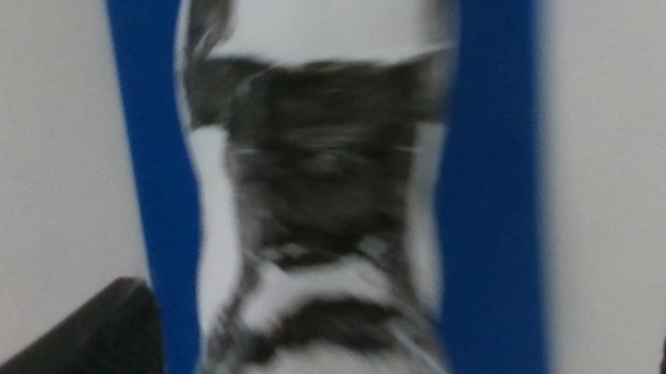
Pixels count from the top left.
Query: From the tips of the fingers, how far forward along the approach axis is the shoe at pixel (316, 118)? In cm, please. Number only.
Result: 5.0
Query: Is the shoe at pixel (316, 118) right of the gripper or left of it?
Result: left
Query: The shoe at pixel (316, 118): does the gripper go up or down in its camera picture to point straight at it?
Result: up
